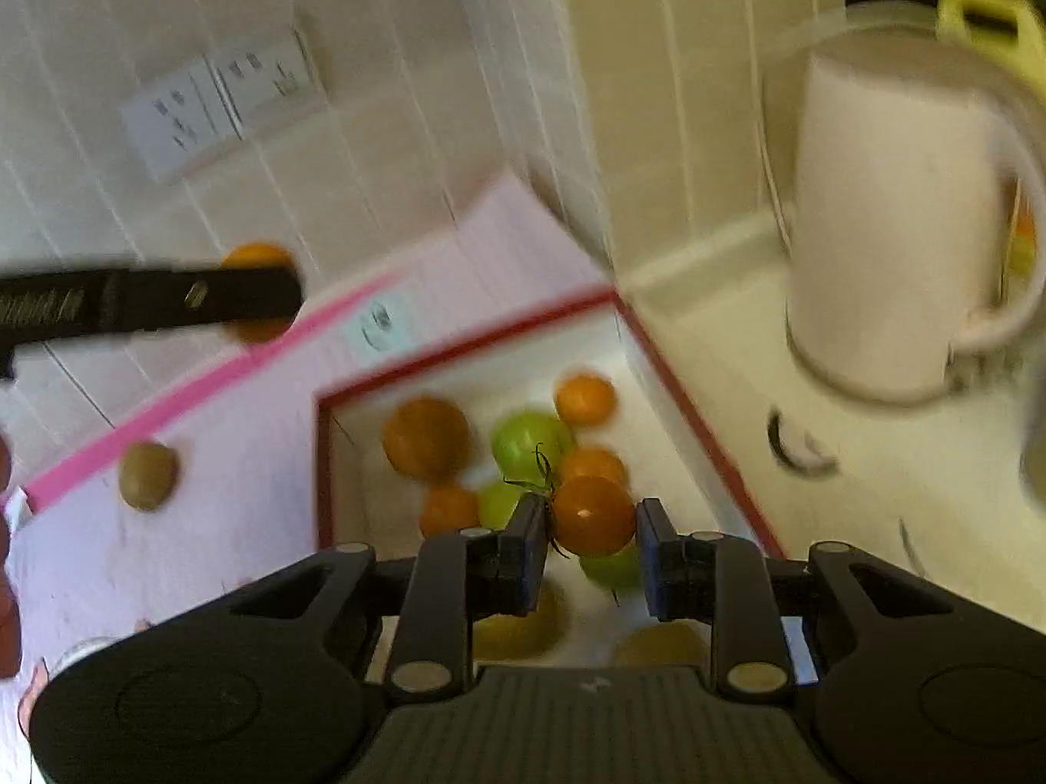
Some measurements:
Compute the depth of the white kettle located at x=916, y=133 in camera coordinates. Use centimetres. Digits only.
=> 24.6
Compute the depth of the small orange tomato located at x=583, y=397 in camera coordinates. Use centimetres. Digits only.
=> 37.2
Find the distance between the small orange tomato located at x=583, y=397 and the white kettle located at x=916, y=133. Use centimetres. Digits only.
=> 25.8
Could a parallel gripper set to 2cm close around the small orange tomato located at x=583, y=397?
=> no
